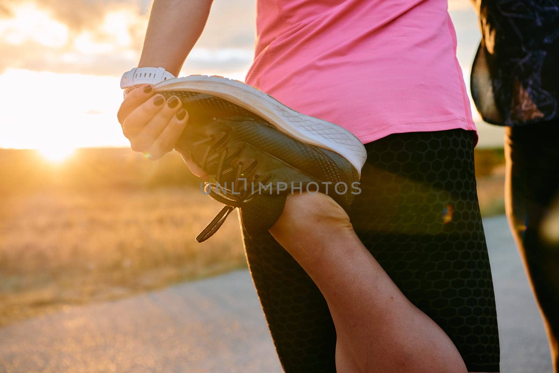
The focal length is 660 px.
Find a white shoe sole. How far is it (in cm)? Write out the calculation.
Pixel: (274, 115)
Endpoints: (157, 83), (365, 152)
Size in pixels = sqrt((365 - 157)^2 + (152 - 83)^2) = 219 px
Physical size ≈ 24.1 cm
Distance from the camera = focal length * physical size / size in pixels = 660 * 24.1 / 219 = 72.6 cm
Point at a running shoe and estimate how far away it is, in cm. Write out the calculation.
Pixel: (261, 149)
Endpoints: (153, 87), (356, 193)
Size in pixels = sqrt((356 - 153)^2 + (193 - 87)^2) = 229 px
Physical size ≈ 25.2 cm
Distance from the camera = focal length * physical size / size in pixels = 660 * 25.2 / 229 = 72.6 cm
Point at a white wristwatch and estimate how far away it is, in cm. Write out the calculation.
Pixel: (144, 76)
Endpoints: (120, 80), (173, 75)
Size in pixels = sqrt((173 - 120)^2 + (80 - 75)^2) = 53 px
Physical size ≈ 6.1 cm
Distance from the camera = focal length * physical size / size in pixels = 660 * 6.1 / 53 = 76.0 cm
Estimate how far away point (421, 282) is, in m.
0.77
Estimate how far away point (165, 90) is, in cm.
72.6
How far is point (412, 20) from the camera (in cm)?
77.8
